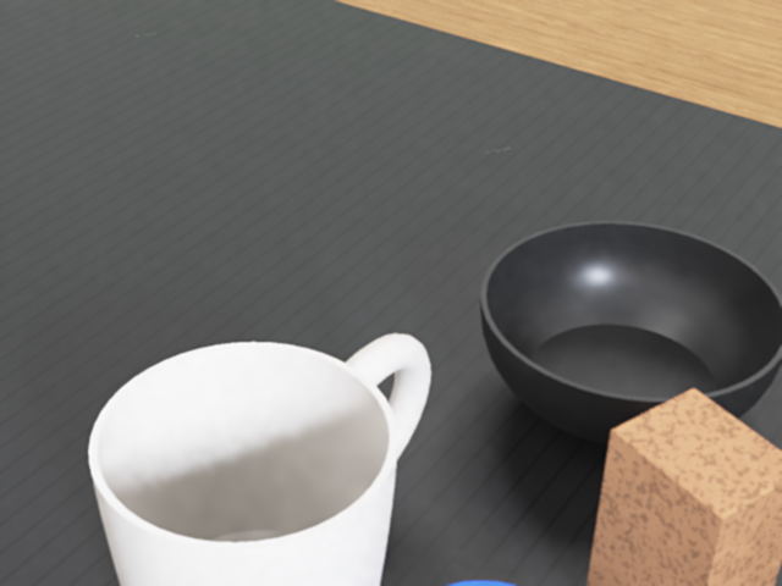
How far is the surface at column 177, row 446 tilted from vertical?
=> Approx. 5°
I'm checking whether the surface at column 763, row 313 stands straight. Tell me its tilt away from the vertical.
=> Approx. 11°
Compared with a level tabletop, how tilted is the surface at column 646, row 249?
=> Approx. 80°
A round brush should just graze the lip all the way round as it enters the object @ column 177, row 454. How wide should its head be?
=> Approx. 6.8 centimeters
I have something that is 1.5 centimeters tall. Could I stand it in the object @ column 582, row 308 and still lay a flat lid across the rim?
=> Yes
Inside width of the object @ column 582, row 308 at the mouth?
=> Approx. 9.1 centimeters
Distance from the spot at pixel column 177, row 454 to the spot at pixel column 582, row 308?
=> Approx. 16.2 centimeters
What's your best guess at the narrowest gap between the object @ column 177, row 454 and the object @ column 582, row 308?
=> Approx. 2.6 centimeters
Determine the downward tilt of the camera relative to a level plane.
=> Approx. 35°
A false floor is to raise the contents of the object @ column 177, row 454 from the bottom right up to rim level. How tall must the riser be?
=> Approx. 6.1 centimeters
